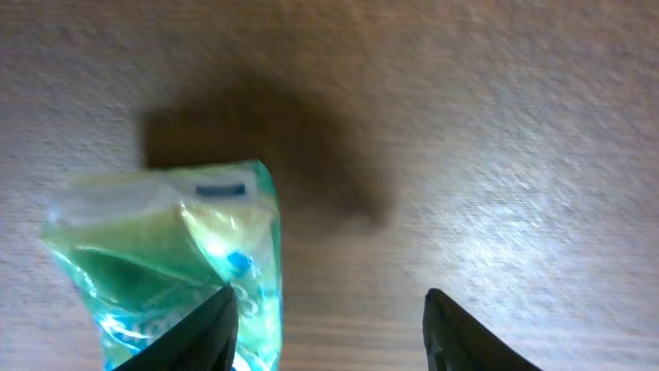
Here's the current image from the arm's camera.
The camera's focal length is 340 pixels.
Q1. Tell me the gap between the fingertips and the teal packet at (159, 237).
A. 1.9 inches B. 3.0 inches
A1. A.

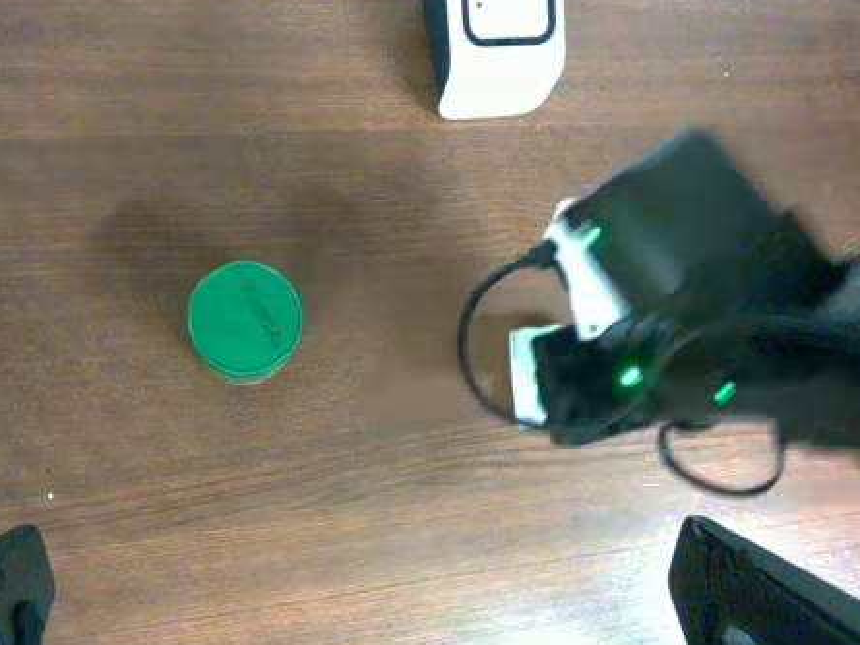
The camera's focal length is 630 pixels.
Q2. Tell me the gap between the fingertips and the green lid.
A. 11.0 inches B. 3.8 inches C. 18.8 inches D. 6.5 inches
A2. A.

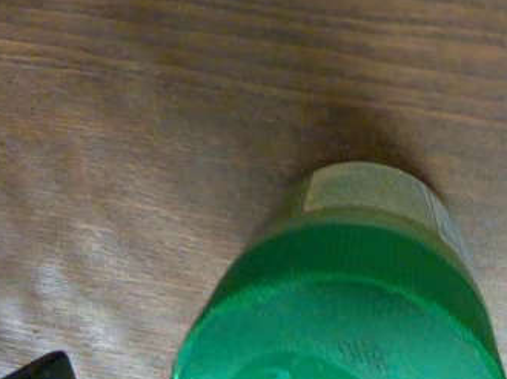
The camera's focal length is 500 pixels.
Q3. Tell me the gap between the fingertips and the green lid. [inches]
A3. 0.2 inches

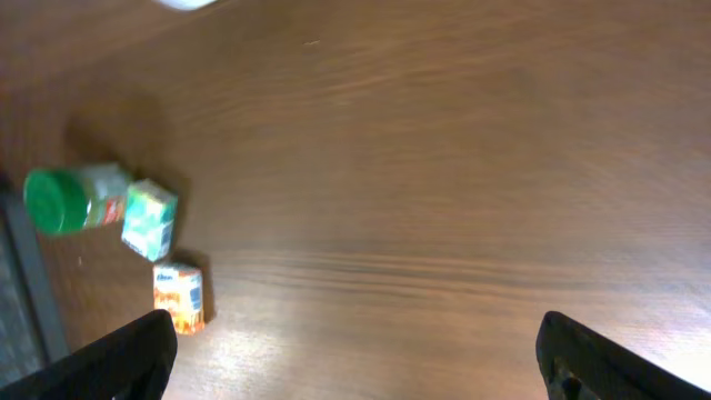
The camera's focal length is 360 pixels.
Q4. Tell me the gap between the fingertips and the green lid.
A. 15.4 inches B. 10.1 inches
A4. A.

